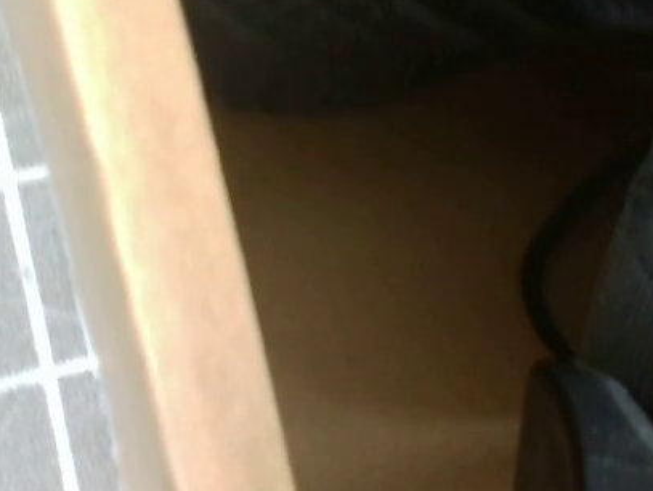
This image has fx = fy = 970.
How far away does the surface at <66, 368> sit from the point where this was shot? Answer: 19.3 cm.
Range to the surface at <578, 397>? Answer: 10.2 cm.
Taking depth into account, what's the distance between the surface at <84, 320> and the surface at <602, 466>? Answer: 13.0 cm.
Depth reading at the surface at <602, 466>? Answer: 8.6 cm.
